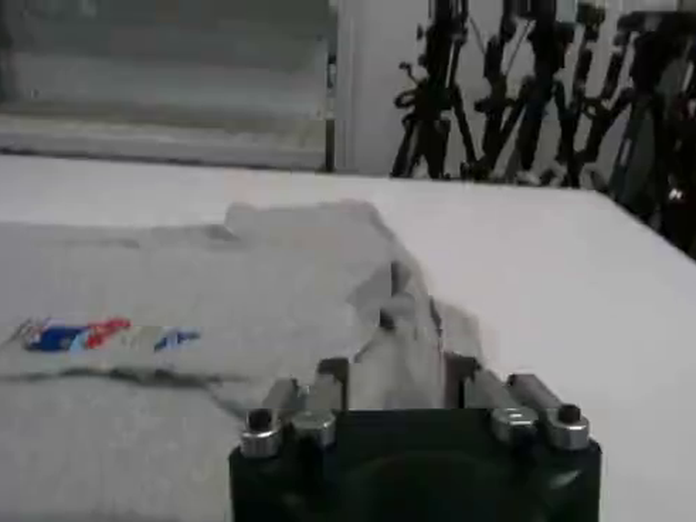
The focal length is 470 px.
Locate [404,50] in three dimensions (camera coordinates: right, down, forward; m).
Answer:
(0.176, -0.645, 1.438)

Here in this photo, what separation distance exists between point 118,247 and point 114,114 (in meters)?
0.945

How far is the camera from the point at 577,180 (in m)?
1.231

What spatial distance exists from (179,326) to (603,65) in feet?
5.112

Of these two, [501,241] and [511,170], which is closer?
[501,241]

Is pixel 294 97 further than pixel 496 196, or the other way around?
pixel 294 97

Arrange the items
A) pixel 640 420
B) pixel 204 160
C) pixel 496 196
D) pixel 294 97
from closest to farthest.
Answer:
pixel 640 420 → pixel 496 196 → pixel 204 160 → pixel 294 97

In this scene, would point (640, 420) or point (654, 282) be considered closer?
point (640, 420)

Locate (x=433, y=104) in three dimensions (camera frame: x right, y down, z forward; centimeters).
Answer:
(19.2, -35.0, 104.3)

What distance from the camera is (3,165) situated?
682mm

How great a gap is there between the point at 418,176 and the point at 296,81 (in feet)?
1.573

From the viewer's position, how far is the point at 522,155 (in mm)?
1191

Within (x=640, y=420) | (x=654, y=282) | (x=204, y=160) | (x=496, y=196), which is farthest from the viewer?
(x=204, y=160)

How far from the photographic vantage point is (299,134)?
47.57 inches

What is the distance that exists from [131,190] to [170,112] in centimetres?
77.9

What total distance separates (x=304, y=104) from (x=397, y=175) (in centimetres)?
33.8

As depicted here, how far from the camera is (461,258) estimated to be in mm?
485

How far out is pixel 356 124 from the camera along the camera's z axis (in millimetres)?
1503

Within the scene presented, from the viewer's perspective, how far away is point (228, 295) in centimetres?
39.5

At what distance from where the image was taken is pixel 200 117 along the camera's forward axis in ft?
4.219

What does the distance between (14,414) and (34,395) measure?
15mm

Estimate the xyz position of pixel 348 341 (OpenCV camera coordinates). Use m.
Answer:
(0.001, 0.058, 0.339)

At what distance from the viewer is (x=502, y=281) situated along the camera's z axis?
44.4 cm
